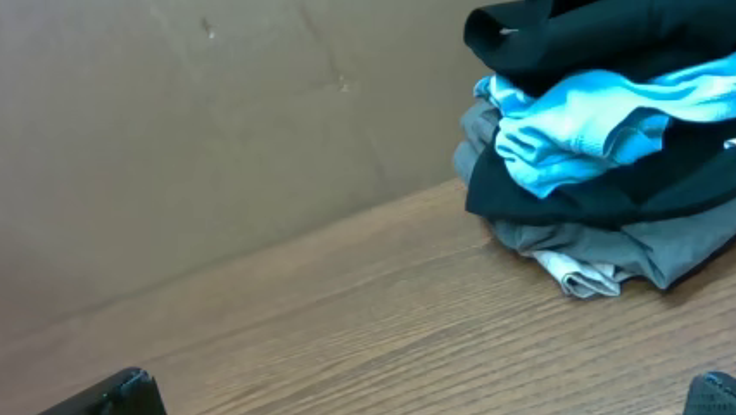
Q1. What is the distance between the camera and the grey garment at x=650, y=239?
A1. 13 in

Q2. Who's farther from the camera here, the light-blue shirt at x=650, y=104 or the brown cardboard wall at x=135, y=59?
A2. The brown cardboard wall

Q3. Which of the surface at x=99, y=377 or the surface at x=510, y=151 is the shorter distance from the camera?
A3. The surface at x=510, y=151

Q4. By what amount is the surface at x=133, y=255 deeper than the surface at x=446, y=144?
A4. 4 in

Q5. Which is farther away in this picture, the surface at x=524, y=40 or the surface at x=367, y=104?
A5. The surface at x=367, y=104

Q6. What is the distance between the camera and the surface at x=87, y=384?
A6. 23 in

